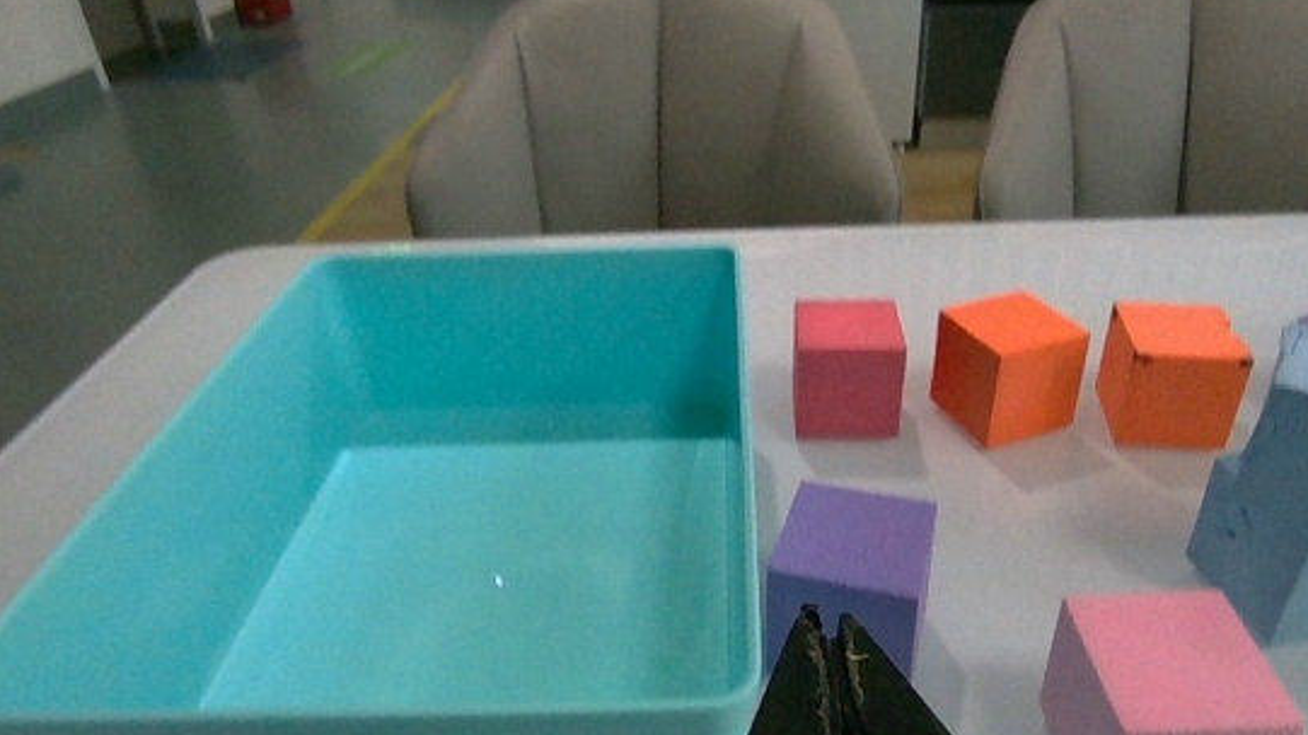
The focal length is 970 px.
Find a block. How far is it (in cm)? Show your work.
Location: (1173, 721)
Endpoints: (1049, 721), (1297, 709)
Apparent size = √((1297 - 1049)² + (721 - 709)²) = 248 px
Actual size ≈ 8.5 cm
Depth = focal length × actual size / apparent size = 970 × 8.5 / 248 = 33.2 cm
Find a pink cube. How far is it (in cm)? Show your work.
Location: (849, 344)
Endpoints: (849, 301), (849, 436)
Apparent size = 436 - 301 = 135 px
Actual size ≈ 7.7 cm
Depth = focal length × actual size / apparent size = 970 × 7.7 / 135 = 55.3 cm
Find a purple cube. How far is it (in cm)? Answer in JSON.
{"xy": [854, 550], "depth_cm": 37.3}
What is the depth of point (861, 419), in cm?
54.0
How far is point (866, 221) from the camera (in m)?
0.902
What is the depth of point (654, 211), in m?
1.049
